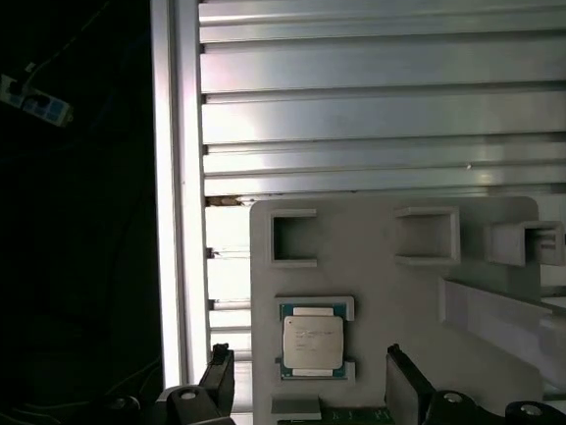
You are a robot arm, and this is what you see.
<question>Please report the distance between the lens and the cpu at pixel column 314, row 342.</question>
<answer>272mm</answer>
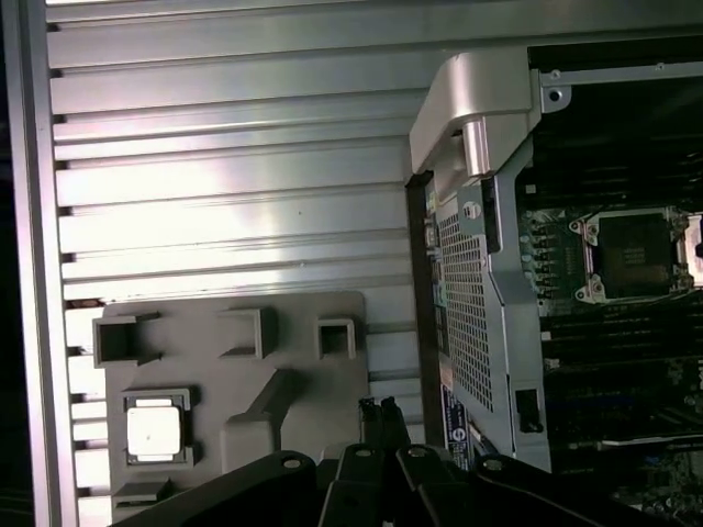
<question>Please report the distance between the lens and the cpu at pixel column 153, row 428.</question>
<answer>344mm</answer>
